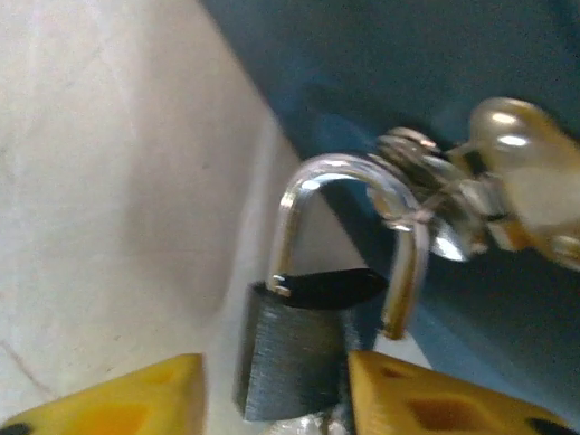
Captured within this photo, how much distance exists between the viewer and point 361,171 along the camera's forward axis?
0.078m

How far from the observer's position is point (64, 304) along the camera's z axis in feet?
0.295

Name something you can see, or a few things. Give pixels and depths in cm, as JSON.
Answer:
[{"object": "small grey metal padlock", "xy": [296, 362], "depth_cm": 8.9}]

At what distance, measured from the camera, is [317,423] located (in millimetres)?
104

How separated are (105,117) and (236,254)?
0.138 ft

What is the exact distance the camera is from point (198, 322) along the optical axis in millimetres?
99

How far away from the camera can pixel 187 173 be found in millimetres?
99

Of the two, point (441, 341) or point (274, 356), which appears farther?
point (441, 341)

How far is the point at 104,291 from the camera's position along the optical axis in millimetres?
93

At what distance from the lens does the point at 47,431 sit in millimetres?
61

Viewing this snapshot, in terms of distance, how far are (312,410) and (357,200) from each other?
0.047 meters

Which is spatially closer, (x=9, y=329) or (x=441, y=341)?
(x=9, y=329)

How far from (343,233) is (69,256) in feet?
0.209

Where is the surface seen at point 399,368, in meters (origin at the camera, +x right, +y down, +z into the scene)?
(0.020, 0.028, 0.082)

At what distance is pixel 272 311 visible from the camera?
3.35 inches

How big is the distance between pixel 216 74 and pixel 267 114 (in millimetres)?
15

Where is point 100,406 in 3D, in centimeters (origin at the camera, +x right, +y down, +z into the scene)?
(-3.1, 3.1, 7.0)
